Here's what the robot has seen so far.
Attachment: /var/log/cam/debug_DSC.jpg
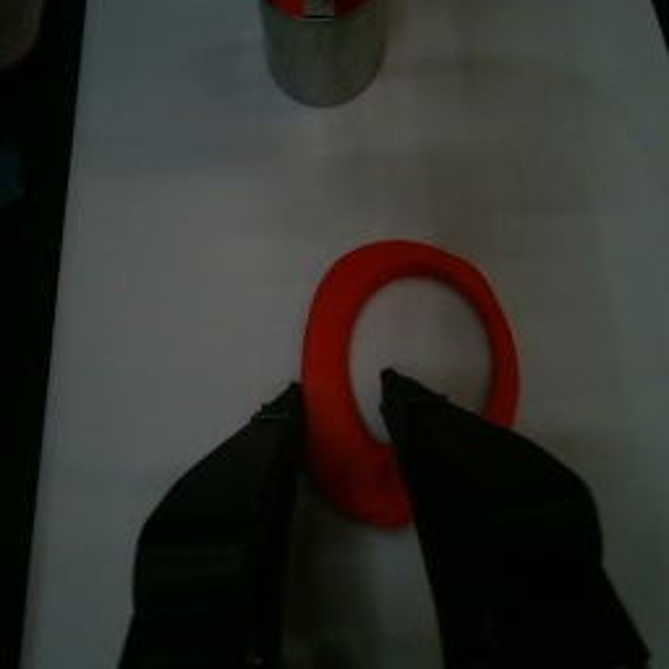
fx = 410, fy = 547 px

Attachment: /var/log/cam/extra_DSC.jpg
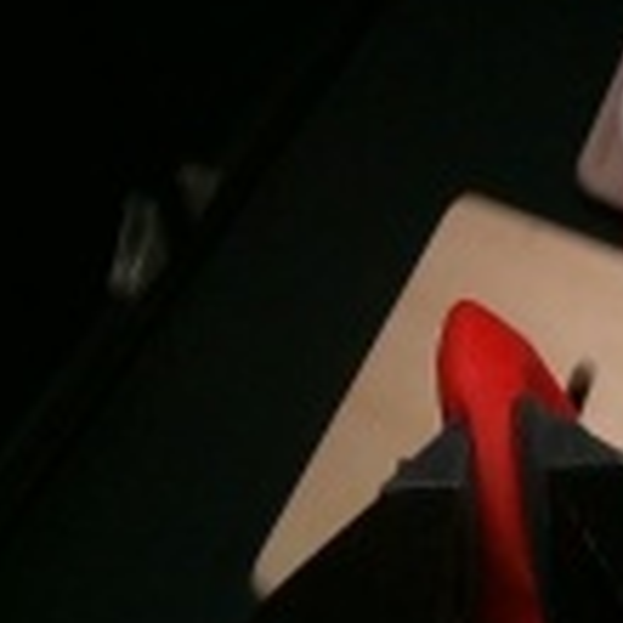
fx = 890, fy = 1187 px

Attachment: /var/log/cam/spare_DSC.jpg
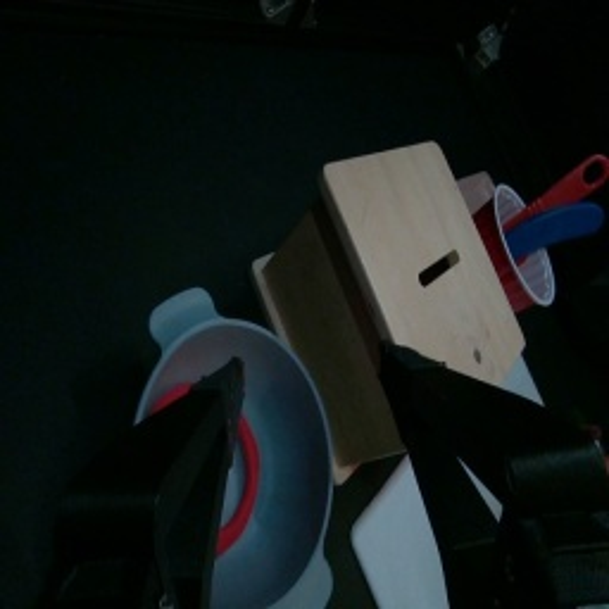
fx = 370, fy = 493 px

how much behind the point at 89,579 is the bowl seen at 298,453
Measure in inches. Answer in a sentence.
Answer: In this image, the bowl seen at 298,453 is behind the point at 89,579 by roughly 8.2 inches.
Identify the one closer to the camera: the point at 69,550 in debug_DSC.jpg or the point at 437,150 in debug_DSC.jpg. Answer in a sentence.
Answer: The nearer to the camera, of the point at 69,550 in debug_DSC.jpg and the point at 437,150 in debug_DSC.jpg, is the point at 69,550 in debug_DSC.jpg.
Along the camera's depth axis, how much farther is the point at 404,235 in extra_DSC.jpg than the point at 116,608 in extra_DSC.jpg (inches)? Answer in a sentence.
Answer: The camera's distance to the point at 404,235 in extra_DSC.jpg is greater than its distance to the point at 116,608 in extra_DSC.jpg by 3.6 inches.
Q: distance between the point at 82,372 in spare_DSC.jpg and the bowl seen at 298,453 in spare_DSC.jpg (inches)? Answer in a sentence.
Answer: In the real scene, the point at 82,372 in spare_DSC.jpg and the bowl seen at 298,453 in spare_DSC.jpg are separated by 6.2 inches, point to point.
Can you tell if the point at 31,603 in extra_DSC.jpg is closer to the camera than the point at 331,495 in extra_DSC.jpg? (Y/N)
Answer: N
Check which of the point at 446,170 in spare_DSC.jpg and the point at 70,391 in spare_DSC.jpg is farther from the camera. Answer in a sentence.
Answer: Given the point at 446,170 in spare_DSC.jpg and the point at 70,391 in spare_DSC.jpg, the farther one from the lens is the point at 446,170 in spare_DSC.jpg.
